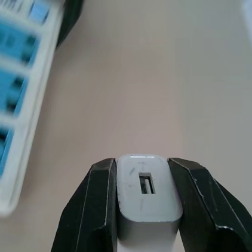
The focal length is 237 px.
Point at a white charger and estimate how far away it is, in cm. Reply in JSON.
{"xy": [143, 192], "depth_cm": 8.4}
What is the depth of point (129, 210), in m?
0.076
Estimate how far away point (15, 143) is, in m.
0.161
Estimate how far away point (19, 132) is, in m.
0.166
